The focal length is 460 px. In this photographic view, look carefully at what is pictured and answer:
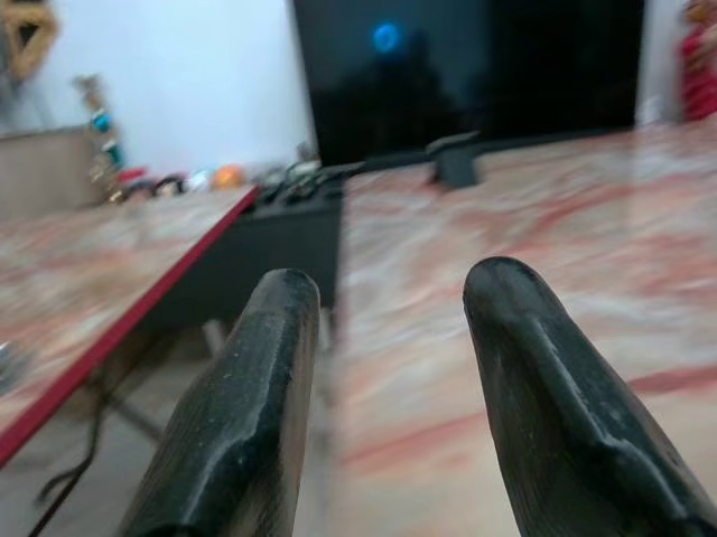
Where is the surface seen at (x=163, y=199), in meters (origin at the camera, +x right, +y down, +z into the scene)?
(-0.445, -0.153, 1.017)

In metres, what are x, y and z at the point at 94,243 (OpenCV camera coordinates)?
(-0.464, -0.043, 0.788)

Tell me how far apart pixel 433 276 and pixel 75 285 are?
0.47m

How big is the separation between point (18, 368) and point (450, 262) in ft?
1.37

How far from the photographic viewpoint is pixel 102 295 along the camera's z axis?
1.782 ft

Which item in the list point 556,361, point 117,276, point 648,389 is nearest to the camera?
point 556,361

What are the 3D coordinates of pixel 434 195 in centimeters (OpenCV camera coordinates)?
(11.5, -11.5, 72.1)

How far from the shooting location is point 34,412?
36.1cm

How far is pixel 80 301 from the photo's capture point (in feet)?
1.76

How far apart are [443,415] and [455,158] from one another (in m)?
0.53

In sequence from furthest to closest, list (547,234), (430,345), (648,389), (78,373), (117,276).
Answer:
(117,276) → (547,234) → (78,373) → (430,345) → (648,389)

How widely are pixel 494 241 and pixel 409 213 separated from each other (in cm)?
17.7

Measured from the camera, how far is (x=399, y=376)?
12.50 inches

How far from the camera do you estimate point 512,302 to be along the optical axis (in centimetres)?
8.3

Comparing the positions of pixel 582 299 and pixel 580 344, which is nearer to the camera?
pixel 580 344

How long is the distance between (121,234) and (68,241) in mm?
100

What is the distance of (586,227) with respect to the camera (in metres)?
0.50

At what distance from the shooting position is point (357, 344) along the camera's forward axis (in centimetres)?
36.3

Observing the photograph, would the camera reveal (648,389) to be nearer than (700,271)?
Yes

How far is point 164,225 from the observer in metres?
0.82

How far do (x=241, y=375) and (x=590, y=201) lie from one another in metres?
0.60

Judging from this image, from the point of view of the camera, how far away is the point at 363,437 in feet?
0.89

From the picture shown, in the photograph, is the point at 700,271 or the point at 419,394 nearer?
the point at 419,394
